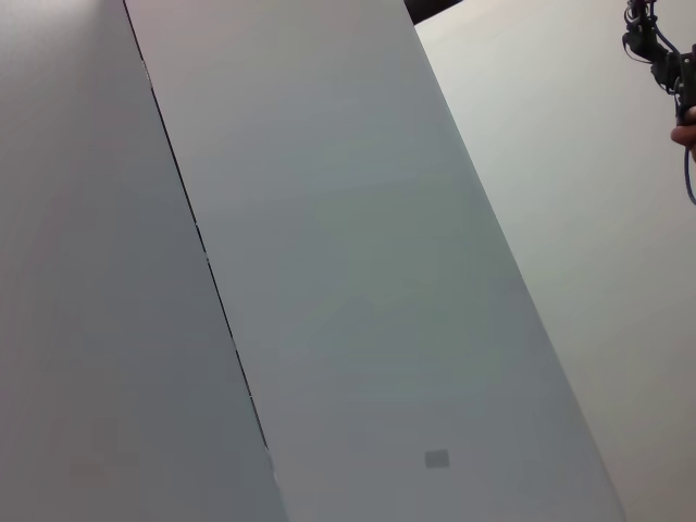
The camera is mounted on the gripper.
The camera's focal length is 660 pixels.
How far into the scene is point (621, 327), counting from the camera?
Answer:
189.3 cm.
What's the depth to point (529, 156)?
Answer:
208.6 cm.
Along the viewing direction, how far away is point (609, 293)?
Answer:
192.0 cm.
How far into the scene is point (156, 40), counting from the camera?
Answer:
96.8 cm.
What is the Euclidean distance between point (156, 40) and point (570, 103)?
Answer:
146.9 cm.
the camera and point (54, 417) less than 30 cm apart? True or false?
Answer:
False.
